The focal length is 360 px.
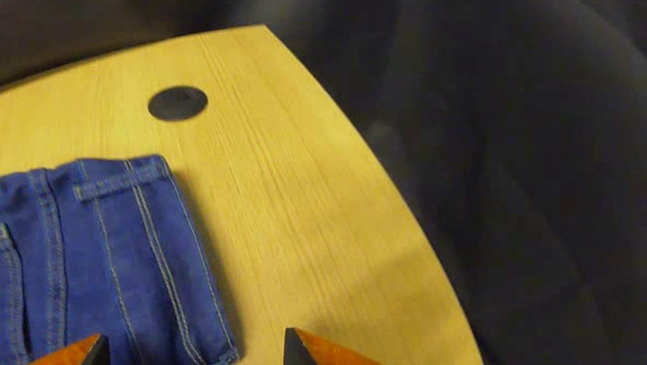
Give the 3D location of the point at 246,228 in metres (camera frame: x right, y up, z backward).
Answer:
(-0.046, -0.032, -0.206)

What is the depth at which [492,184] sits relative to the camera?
1.603 feet

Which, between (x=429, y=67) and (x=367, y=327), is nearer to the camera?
(x=367, y=327)

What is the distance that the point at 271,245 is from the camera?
20.3 centimetres

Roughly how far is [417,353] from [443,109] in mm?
436

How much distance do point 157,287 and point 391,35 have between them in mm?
529

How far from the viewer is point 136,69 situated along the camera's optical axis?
11.97 inches

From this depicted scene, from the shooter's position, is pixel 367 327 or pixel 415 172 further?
pixel 415 172

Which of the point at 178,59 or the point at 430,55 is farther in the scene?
the point at 430,55

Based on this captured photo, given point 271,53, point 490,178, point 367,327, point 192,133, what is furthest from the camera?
point 490,178

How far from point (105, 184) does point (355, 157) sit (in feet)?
0.584

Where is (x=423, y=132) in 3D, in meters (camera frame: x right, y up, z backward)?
(0.175, 0.092, -0.572)

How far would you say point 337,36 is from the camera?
0.484 metres

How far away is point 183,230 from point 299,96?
6.96 inches

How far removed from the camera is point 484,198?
19.92 inches

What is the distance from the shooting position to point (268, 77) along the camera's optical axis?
0.319m

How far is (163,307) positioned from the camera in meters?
0.152

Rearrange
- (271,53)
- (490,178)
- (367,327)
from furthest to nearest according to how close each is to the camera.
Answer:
(490,178), (271,53), (367,327)

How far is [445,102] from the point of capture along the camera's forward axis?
1.691ft

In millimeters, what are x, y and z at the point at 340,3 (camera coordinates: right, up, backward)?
(47, 277, -434)

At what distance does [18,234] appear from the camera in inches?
5.89

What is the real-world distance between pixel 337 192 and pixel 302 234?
1.74 inches

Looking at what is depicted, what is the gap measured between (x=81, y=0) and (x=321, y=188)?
315mm
